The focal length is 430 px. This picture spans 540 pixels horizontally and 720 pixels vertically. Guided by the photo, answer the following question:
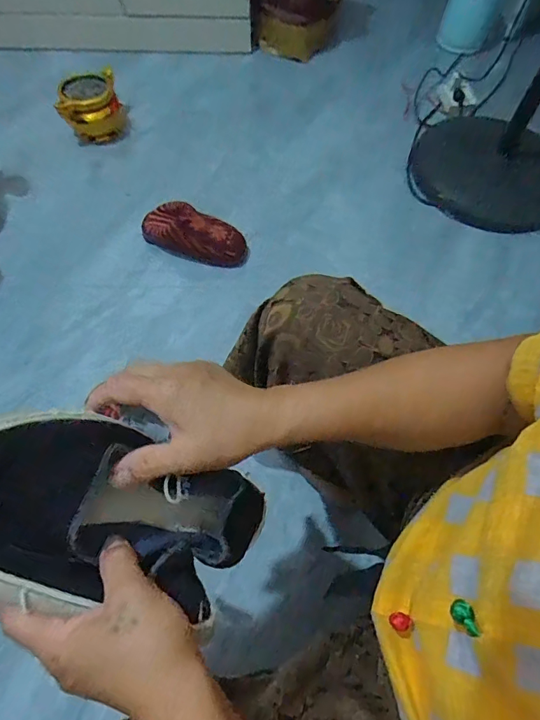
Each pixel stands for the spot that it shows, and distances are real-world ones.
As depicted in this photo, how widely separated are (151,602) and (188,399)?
0.123 metres

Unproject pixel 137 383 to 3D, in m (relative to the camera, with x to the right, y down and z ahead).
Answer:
(-0.091, 0.017, 0.300)

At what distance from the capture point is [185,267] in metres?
0.971

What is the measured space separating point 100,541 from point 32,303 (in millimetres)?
816

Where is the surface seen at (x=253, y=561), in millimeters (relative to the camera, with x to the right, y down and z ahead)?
(-27, 318, 687)

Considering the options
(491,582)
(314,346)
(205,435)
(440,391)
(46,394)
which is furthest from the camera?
(46,394)

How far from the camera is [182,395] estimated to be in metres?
0.294

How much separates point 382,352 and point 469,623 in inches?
7.89

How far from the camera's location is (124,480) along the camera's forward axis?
284 mm

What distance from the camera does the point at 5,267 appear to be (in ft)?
3.310

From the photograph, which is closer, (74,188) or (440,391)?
(440,391)

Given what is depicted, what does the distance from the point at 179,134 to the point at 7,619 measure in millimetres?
1343

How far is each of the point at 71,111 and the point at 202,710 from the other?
1.306 m

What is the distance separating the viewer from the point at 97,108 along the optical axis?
45.45 inches

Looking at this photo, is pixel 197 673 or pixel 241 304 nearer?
pixel 197 673

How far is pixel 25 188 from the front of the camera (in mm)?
1147

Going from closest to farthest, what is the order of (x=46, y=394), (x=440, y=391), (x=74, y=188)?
(x=440, y=391), (x=46, y=394), (x=74, y=188)

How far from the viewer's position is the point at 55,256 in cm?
103.3

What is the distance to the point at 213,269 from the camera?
96.5 cm

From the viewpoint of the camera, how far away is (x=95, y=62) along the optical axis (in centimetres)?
166.9

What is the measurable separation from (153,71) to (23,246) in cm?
69.8

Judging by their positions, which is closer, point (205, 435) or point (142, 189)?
point (205, 435)

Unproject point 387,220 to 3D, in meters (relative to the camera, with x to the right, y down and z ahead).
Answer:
(0.282, -0.336, 1.042)
